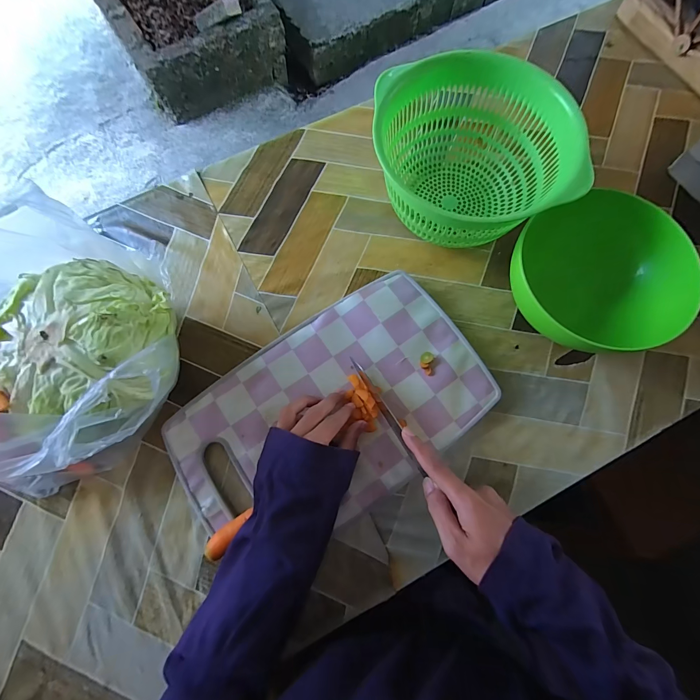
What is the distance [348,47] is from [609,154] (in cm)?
186.9

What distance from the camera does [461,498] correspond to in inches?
11.92

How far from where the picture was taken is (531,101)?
1.281 feet

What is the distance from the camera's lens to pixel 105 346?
31.4cm

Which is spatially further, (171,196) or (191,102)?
(191,102)

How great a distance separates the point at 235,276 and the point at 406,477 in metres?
0.330

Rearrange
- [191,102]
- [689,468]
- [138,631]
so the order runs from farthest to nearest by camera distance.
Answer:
[191,102]
[689,468]
[138,631]

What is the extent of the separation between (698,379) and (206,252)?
2.091ft

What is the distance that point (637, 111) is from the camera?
496 mm

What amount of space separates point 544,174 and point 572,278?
0.434ft

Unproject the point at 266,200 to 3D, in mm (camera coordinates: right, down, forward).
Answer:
(-117, -211, 476)

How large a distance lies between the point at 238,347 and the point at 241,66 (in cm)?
186.2

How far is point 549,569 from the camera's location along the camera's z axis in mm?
262

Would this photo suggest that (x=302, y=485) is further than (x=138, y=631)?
No

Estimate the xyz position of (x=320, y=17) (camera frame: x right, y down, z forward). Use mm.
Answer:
(-155, -1718, 1740)

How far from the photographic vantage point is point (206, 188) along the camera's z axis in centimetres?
48.0

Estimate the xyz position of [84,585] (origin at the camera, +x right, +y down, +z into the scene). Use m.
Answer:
(-0.280, 0.249, 0.354)

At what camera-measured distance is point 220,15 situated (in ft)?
4.817

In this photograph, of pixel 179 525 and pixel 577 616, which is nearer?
pixel 577 616

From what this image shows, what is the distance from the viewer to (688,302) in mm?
339

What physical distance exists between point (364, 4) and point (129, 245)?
208.4 centimetres

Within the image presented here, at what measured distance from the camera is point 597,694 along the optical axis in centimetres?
24.6

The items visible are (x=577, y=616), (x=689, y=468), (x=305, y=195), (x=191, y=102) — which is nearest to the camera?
(x=577, y=616)
